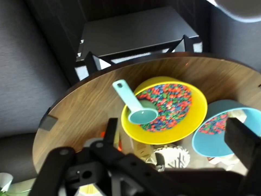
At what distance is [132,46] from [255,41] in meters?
0.698

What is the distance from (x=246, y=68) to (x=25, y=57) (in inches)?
40.95

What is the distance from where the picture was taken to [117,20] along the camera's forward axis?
4.036 feet

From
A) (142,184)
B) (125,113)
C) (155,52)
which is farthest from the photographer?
(155,52)

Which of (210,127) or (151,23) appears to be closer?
(210,127)

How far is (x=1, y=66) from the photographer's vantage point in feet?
3.413

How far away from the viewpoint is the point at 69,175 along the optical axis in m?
0.097

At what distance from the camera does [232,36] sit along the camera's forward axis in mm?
1101

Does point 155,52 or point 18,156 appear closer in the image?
point 155,52

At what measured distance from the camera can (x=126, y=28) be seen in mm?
1106

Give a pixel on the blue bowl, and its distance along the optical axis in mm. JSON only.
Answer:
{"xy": [210, 144], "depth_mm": 563}

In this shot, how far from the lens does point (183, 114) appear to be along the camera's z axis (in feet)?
1.525

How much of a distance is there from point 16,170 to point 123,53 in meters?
1.058

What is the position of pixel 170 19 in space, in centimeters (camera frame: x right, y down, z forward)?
(21.8, -43.4, 109.6)

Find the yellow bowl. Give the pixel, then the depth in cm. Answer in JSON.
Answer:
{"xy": [197, 120], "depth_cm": 45.2}

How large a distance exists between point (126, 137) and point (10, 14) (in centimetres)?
87.4

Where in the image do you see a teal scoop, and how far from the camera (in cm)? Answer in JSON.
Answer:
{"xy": [130, 98], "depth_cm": 36.4}

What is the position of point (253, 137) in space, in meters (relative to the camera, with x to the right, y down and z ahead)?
(0.078, 0.025, 0.124)

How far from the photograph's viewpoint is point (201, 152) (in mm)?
543

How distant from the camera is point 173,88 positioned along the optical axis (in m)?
0.411
